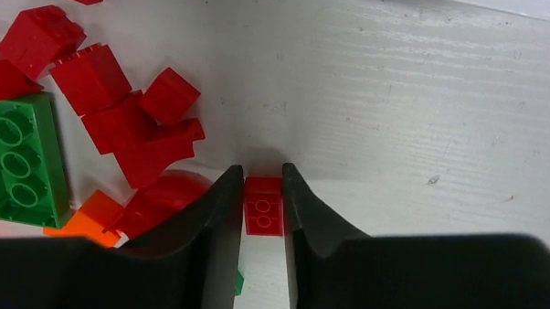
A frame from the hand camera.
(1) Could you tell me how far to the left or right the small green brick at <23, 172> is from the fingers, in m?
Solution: 0.104 m left
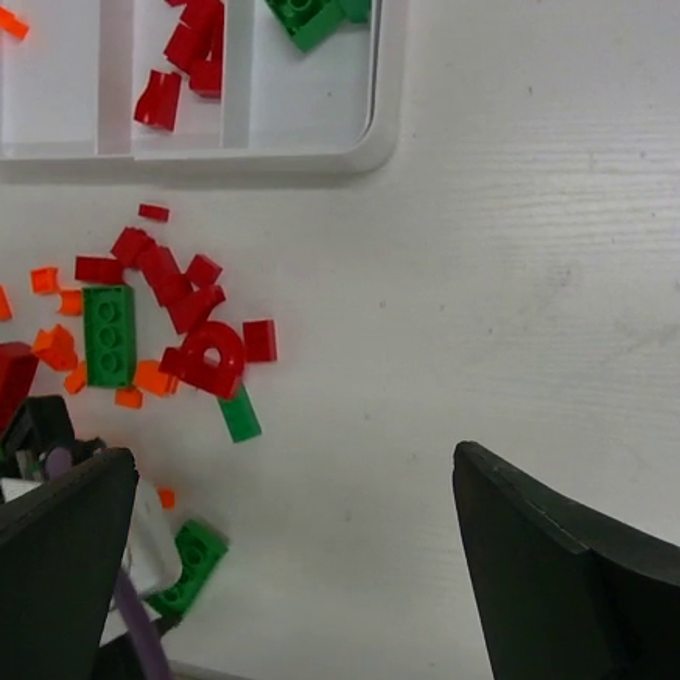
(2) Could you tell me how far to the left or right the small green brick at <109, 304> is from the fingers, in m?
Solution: 0.121 m left
